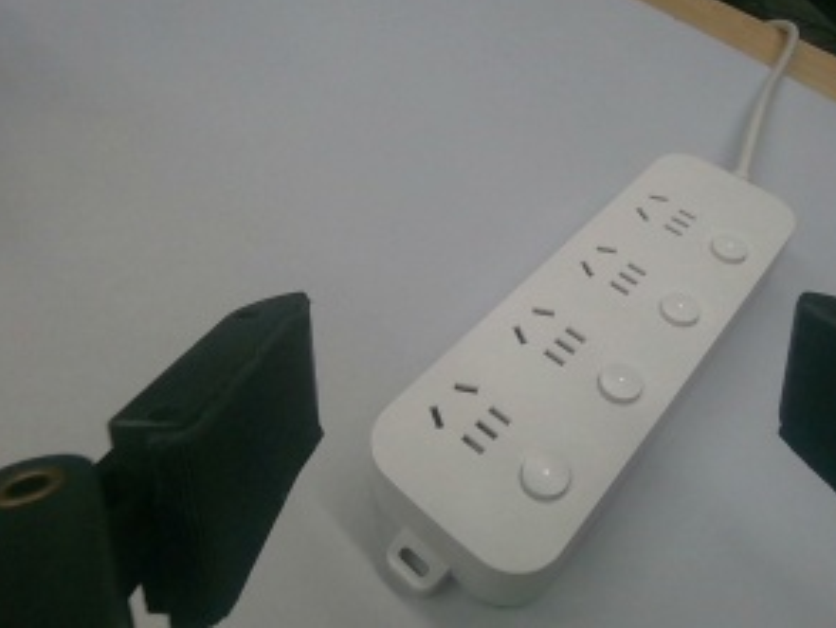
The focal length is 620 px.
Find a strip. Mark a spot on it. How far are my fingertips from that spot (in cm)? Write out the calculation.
Where the fingertips would meet: at (528, 322), depth ≈ 11.2 cm
Strip: at (590, 373), depth ≈ 20.3 cm
Forward = object depth - fingertip depth = 20.3 - 11.2 = 9.1 cm
Right of the fingertips ≈ 2.7 cm
Down from the fingertips ≈ 2.2 cm
Distance = sqrt(forward^2 + right^2 + down^2) = sqrt(9.1^2 + 2.7^2 + 2.2^2) = 9.7 cm
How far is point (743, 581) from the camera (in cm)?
19.6
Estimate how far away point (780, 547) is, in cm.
20.4
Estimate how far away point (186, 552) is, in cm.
6.5
